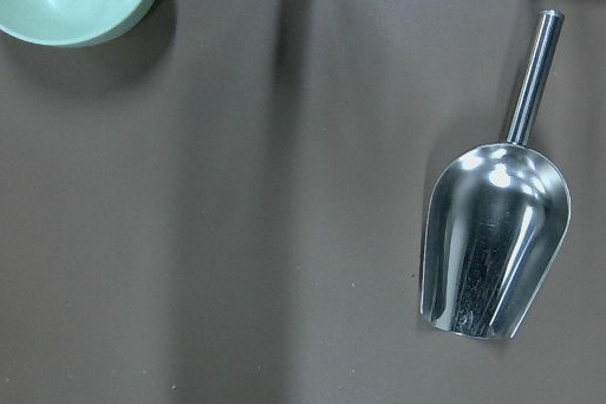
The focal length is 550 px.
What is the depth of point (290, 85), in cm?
41.7
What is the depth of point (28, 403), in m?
0.40
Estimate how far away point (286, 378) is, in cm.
40.7
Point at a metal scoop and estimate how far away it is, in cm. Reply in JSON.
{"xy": [499, 215], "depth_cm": 38.7}
